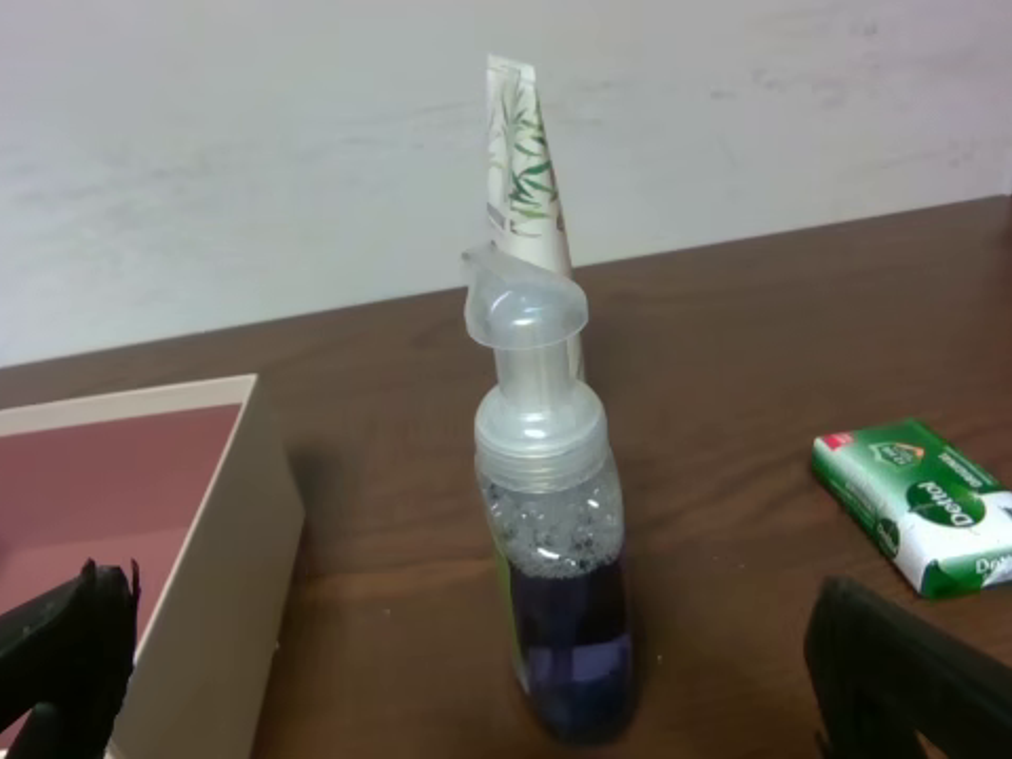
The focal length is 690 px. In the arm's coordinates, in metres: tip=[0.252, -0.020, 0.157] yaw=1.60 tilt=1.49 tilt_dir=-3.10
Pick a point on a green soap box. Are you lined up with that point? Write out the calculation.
Green soap box: at (964, 536)
Spot straight below the gripper: below the image
Offset right in the image ≈ 0.173 m
Offset up in the image ≈ 0.142 m
Image right, in the arm's axes = (cos(yaw), sin(yaw)) = (cos(1.60), sin(1.60)) = (-0.029, 1.000)
Image up, in the arm's axes = (-sin(yaw), cos(yaw)) = (-1.000, -0.029)
Move = offset right × image right + offset up × image up = 0.173 × (-0.029, 1.000) + 0.142 × (-1.000, -0.029) = (-0.147, 0.169) m
Target = tip + move = (0.252, -0.020) + (-0.147, 0.169) = (0.105, 0.149) m
Distance to move = √((-0.147)² + 0.169²) = 0.224 m
Lined up (within 0.02 m)? 0.224 ≥ 0.02, so no
